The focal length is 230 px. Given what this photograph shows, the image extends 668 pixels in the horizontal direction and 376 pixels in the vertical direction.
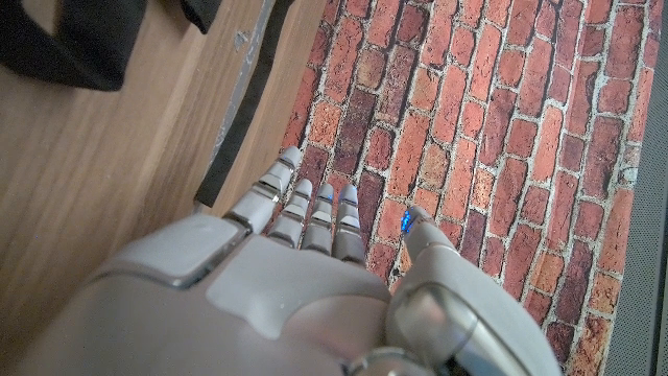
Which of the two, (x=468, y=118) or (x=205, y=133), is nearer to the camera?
(x=205, y=133)

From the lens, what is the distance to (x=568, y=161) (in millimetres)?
578

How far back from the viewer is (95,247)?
132 mm

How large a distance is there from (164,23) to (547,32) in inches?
32.84

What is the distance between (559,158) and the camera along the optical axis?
577mm

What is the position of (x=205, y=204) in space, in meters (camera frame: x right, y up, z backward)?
(-0.129, -0.007, -0.225)

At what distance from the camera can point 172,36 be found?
0.144 meters

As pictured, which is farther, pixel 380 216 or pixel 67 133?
pixel 380 216

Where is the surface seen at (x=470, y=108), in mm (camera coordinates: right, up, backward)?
(322, 198, -565)

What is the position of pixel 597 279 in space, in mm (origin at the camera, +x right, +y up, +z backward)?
(626, -185, -559)

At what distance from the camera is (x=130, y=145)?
13.6 cm

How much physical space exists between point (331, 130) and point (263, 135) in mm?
201

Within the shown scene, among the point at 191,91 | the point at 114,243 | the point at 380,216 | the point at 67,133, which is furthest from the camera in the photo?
the point at 380,216

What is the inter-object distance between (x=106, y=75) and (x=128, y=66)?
3.5 centimetres

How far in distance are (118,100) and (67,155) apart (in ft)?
0.111

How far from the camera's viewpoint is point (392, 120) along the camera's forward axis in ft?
1.776

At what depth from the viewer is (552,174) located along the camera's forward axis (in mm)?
572

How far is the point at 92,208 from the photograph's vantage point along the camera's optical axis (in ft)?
0.407

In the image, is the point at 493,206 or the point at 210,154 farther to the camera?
the point at 493,206

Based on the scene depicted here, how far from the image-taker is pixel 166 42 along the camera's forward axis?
140mm

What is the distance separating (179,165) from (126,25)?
0.107m

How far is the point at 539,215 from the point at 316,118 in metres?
0.578

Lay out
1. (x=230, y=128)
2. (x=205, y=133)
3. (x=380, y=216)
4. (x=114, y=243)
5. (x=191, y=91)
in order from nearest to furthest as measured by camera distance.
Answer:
(x=114, y=243) → (x=191, y=91) → (x=205, y=133) → (x=230, y=128) → (x=380, y=216)
